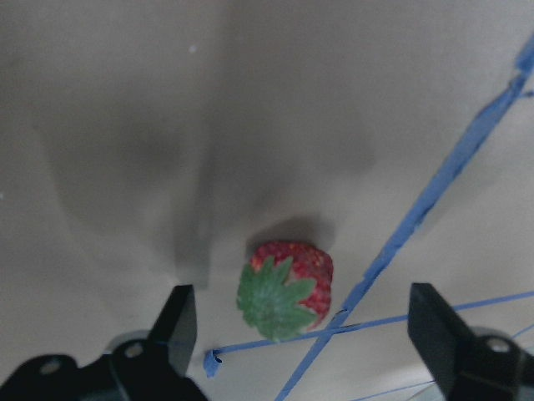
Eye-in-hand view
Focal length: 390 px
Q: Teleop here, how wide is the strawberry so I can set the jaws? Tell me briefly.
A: My estimate is 3.0 cm.
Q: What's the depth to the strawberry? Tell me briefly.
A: The strawberry sits about 12.1 cm away.
